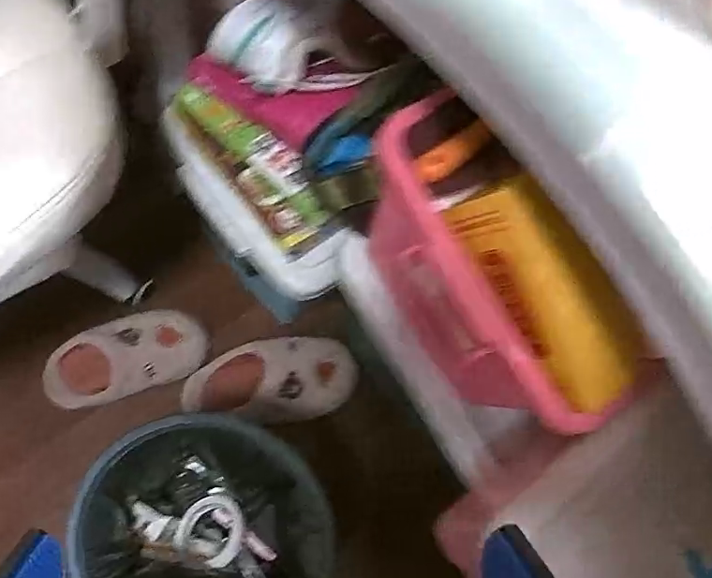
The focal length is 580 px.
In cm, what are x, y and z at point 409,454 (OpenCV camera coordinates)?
(8.8, 25.7, 88.1)

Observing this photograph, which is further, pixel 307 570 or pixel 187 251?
pixel 187 251

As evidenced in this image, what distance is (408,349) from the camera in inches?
23.21

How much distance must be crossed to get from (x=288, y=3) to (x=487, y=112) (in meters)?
0.396

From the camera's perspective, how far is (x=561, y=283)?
36.7 centimetres

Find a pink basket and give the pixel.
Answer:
(424, 291)

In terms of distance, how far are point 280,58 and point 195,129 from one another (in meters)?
0.161

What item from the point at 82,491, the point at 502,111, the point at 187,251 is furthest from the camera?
the point at 187,251

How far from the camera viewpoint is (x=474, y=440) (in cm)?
57.5

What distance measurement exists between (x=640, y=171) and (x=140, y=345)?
2.410ft

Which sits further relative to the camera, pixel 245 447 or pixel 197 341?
pixel 197 341

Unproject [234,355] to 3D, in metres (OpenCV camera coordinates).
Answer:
(-0.178, 0.097, 0.837)

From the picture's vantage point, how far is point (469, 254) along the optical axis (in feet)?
1.361

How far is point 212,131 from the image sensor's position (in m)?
0.648

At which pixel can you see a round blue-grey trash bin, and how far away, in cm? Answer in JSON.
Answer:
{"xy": [86, 516], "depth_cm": 50.6}

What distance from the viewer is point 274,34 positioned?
56.6 cm

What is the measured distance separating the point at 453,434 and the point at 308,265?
25.8 centimetres

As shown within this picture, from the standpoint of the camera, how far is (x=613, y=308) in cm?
37.9

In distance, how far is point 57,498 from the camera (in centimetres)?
74.2
